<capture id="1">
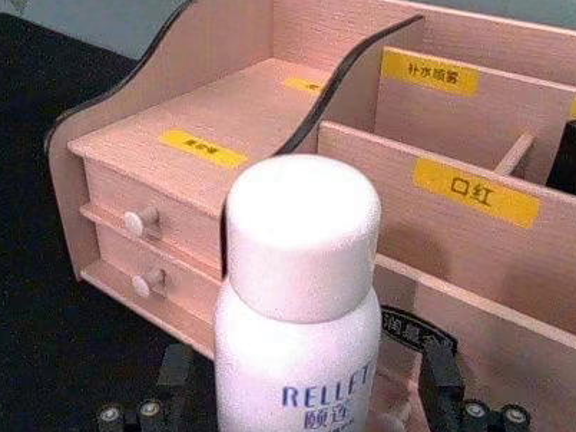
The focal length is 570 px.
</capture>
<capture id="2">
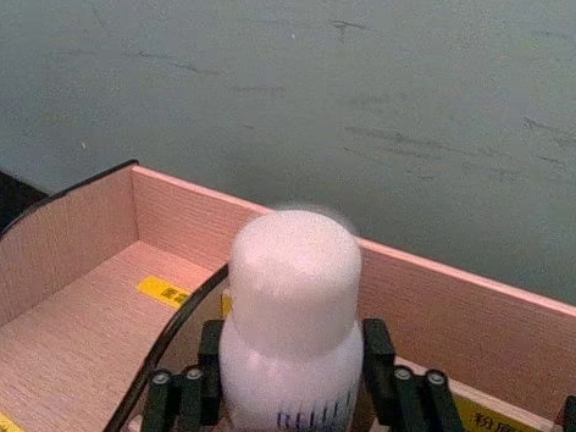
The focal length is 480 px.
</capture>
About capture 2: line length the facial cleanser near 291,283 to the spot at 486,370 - 14.0 cm.
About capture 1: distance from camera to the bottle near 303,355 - 13.2 cm.
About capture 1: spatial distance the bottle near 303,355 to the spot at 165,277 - 16.9 cm.
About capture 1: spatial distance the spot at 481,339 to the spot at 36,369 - 20.1 cm.
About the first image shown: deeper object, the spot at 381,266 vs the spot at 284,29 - The spot at 284,29.
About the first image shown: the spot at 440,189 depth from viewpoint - 23.2 cm.
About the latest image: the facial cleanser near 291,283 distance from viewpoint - 13.0 cm.
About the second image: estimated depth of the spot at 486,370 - 22.4 cm.
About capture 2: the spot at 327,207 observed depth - 33.1 cm.
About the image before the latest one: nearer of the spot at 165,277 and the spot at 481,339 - The spot at 481,339.
